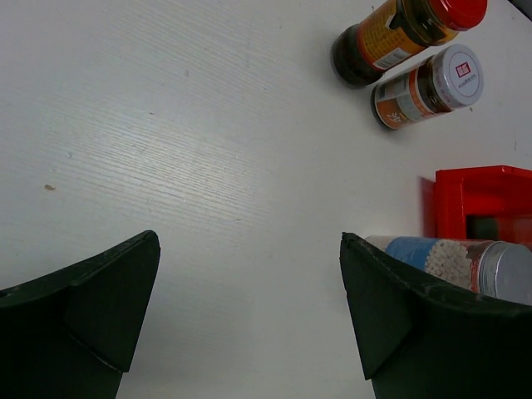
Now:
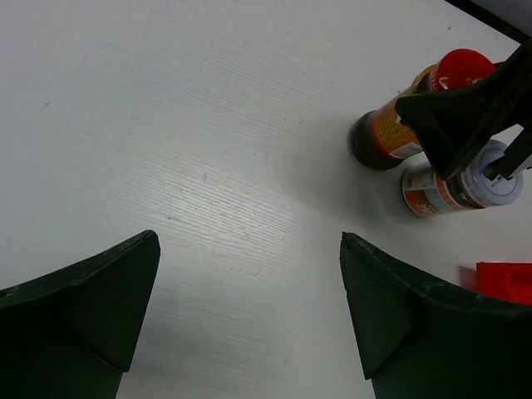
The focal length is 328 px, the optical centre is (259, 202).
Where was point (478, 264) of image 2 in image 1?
[437, 173]
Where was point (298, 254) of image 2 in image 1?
[283, 156]
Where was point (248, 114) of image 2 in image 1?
[233, 13]
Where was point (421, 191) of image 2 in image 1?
[394, 100]
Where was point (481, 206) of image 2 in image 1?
[449, 109]
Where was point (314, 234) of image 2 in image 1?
[297, 138]
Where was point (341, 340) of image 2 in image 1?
[321, 236]
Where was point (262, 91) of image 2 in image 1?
out of view
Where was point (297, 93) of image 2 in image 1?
out of view
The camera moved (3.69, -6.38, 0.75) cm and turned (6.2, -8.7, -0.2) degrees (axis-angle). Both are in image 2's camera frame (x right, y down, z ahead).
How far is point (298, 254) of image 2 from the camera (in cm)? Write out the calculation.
In image 1: (283, 156)
Lens distortion: small
Corrected for the turn = (283, 156) rotated by (-6.2, 8.7, 0.2) degrees = (334, 191)
Disparity in y = 191 - 254 = -63 px
Pixels from centre = 191 - 202 = -11 px
Depth = (focal length * move down - pixels from centre * move ahead) / disparity = (328 * (-6.38) - (-11) * 0.75) / (-63) = (-2092.64 - (-8.25)) / (-63) = -2084.39 / (-63) = 33.1 cm
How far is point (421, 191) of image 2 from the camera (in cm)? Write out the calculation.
In image 1: (394, 100)
Lens distortion: small
Corrected for the turn = (394, 100) rotated by (-6.2, 8.7, 0.2) degrees = (452, 132)
Disparity in y = 132 - 191 = -59 px
Pixels from centre = 132 - 202 = -70 px
Depth = (focal length * move down - pixels from centre * move ahead) / disparity = (328 * (-6.38) - (-70) * 0.75) / (-59) = (-2092.64 - (-52.5)) / (-59) = -2040.14 / (-59) = 34.6 cm
